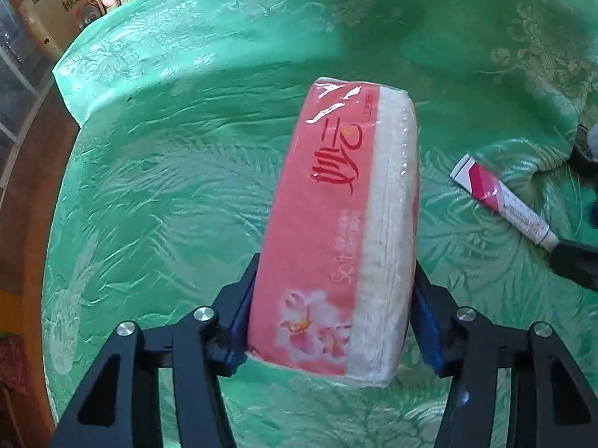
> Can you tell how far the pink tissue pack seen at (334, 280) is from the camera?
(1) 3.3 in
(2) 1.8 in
(1)
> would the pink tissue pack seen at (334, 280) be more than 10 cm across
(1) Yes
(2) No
(2)
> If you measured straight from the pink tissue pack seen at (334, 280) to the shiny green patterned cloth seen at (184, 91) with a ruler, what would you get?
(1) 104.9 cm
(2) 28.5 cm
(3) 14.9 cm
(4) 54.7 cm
(2)
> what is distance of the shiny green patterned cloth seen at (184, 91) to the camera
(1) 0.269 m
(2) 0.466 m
(1)
